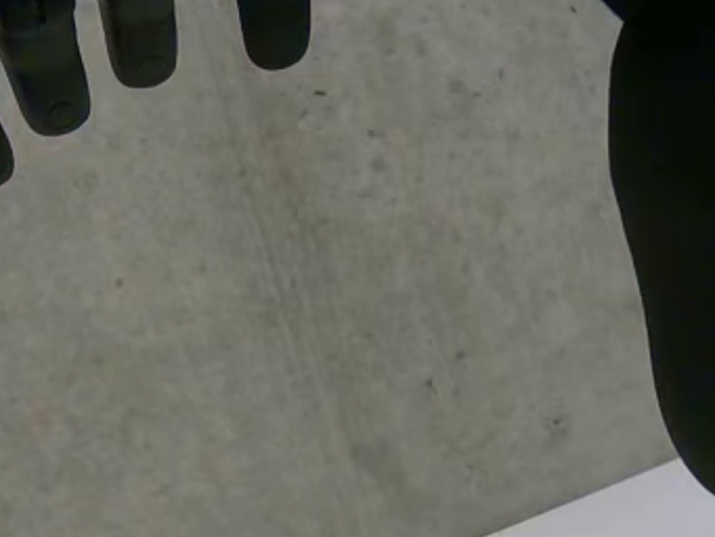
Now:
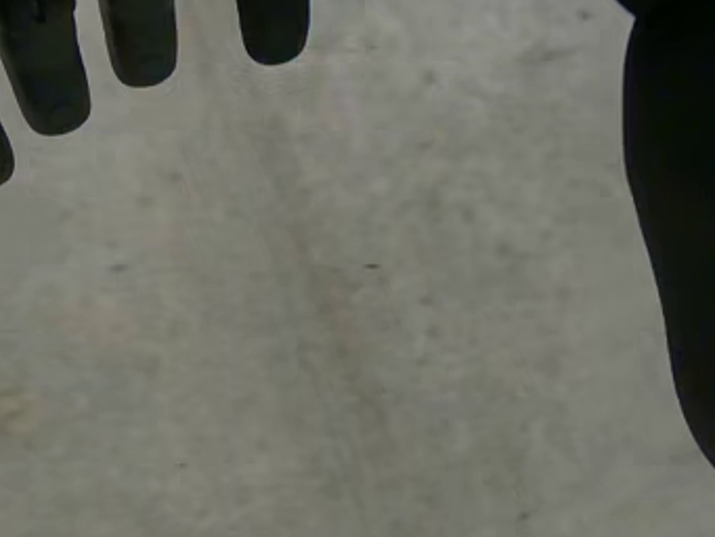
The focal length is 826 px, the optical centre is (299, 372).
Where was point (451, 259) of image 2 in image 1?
[402, 91]
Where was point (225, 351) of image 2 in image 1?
[166, 170]
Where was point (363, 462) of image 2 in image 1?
[302, 291]
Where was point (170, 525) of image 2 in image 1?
[106, 341]
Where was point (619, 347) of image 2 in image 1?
[566, 193]
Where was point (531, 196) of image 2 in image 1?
[487, 32]
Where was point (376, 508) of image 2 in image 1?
[313, 337]
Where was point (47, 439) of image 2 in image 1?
out of view
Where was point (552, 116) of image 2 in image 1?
out of view
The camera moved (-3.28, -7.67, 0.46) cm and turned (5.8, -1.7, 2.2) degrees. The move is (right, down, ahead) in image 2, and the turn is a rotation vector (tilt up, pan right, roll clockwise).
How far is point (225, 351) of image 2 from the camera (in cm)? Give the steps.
Match in image 1: (166, 170)
Lens distortion: small
Without the rotation = (166, 170) rotated by (-5.8, 1.7, -2.2) degrees = (187, 262)
Shift in y = 262 - 351 = -89 px
Pixels from centre = 262 - 372 = -110 px
Depth = (focal length · move down - pixels from centre · move ahead) / shift = (826 · (-7.67) - (-110) · 0.46) / (-89) = (-6335.42 - (-50.6)) / (-89) = -6284.82 / (-89) = 70.6 cm
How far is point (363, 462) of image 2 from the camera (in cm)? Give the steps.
Match in image 1: (302, 291)
Lens distortion: small
Without the rotation = (302, 291) rotated by (-5.8, 1.7, -2.2) degrees = (325, 374)
Shift in y = 374 - 462 = -88 px
Pixels from centre = 374 - 372 = 2 px
Depth = (focal length · move down - pixels from centre · move ahead) / shift = (826 · (-7.67) - 2 · 0.46) / (-88) = (-6335.42 - 0.92) / (-88) = -6336.34 / (-88) = 72.0 cm
